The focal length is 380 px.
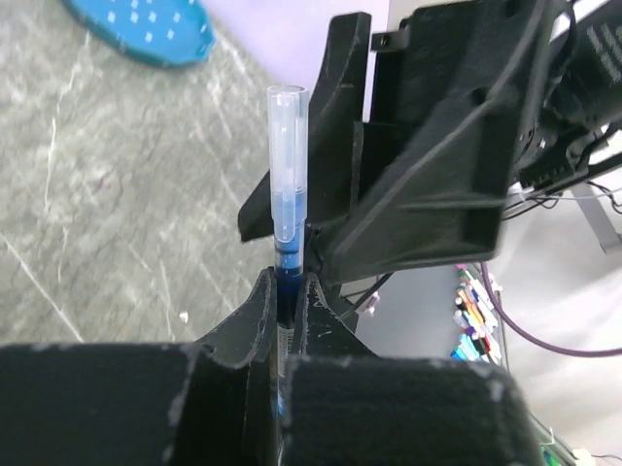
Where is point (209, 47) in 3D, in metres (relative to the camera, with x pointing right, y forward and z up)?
(-0.131, 0.492, 0.245)

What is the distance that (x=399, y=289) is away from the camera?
60.3 centimetres

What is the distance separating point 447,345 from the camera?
63.7 centimetres

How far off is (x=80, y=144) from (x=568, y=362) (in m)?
1.35

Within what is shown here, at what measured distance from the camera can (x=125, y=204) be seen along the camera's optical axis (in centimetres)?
34.5

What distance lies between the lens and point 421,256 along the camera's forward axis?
0.15 meters

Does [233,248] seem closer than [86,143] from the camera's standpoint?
No

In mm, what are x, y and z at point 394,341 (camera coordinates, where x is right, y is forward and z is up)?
(119, 535, -149)

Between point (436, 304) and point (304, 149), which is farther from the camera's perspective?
point (436, 304)

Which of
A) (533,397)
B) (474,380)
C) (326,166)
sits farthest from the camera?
(533,397)

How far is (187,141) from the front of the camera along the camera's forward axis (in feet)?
1.40

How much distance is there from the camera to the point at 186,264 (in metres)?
0.36

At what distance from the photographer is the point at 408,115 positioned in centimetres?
17.5

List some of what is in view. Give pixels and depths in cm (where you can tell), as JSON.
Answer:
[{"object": "blue pen", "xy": [289, 260], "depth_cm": 12.5}, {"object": "clear cap", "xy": [288, 155]}]

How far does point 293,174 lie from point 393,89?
96 mm

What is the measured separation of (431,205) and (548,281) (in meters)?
0.98

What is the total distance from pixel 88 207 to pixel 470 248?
11.94 inches

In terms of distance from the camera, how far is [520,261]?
92.8 centimetres
